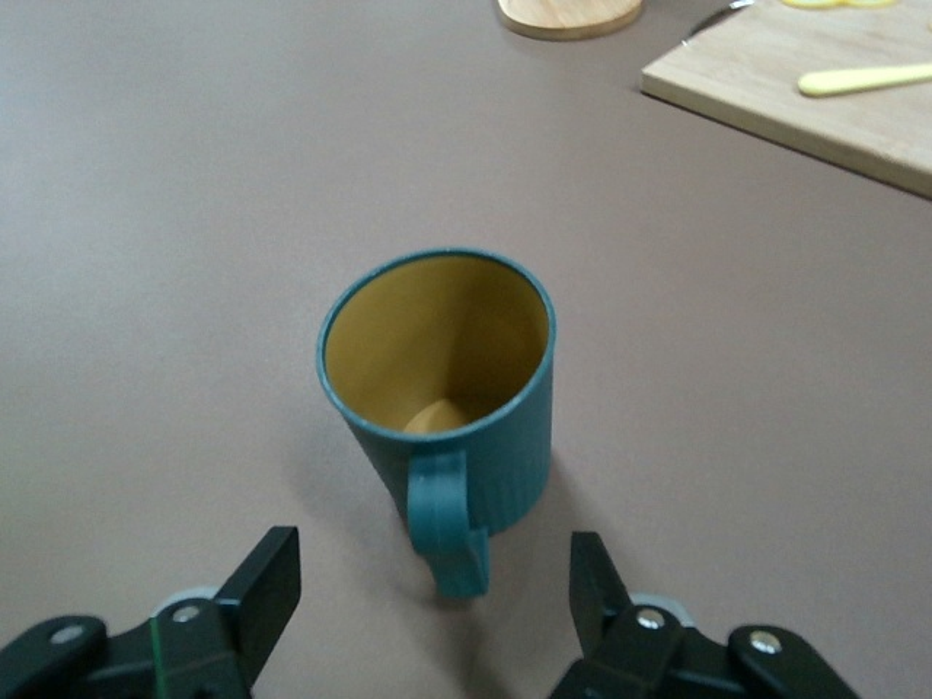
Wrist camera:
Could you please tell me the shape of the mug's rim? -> The mug's rim is round.
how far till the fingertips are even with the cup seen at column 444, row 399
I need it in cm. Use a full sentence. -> The forward distance from the fingertips along the tool axis to the cup seen at column 444, row 399 is 11.9 cm.
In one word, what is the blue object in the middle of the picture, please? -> Mug
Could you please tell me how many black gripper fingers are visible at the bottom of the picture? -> Two gripper fingers
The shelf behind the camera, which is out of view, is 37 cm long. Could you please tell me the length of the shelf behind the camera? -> 37 cm
